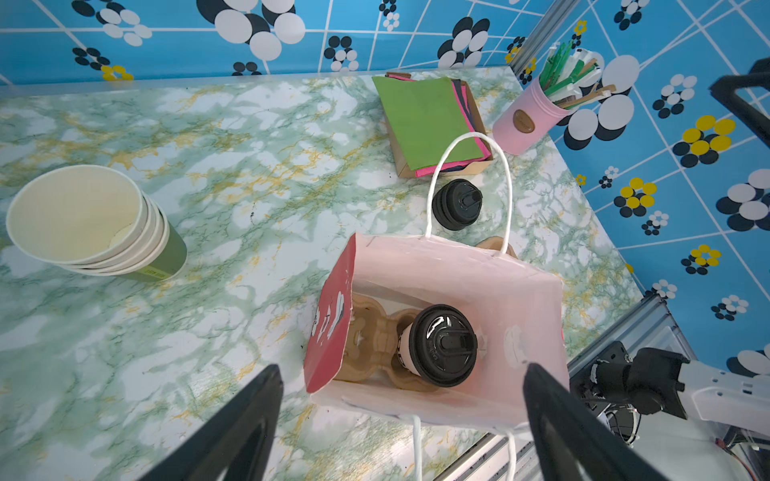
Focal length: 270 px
With a reach of 0.5m from the fingertips, would the gripper be able to touch the takeout coffee without moving the arm?
a: No
b: Yes
b
Quick one: left or right to line the gripper up with the open red-and-white paper bag at pixel (458, 267)?
a: left
b: right
b
Choose right or left: which side of the brown cardboard carrier is the gripper on in the image?
a: left
b: right
b
Moving forward 0.4m, would the gripper's fingertips stop short of the open red-and-white paper bag at pixel (458, 267)?
a: Yes
b: No
b
